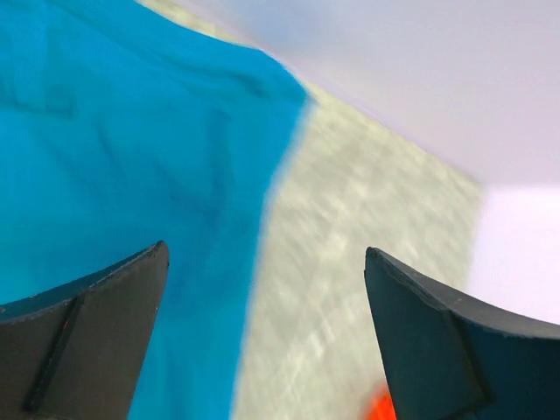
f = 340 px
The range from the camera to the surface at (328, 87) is 34 cm.
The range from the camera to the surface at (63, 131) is 21 cm.
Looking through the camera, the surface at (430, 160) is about 48 cm away.
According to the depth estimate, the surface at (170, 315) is 26 cm from the camera.
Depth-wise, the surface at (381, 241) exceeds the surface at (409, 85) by 11 cm.
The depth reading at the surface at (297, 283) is 34 cm.
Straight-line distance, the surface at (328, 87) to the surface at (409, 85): 8 cm.
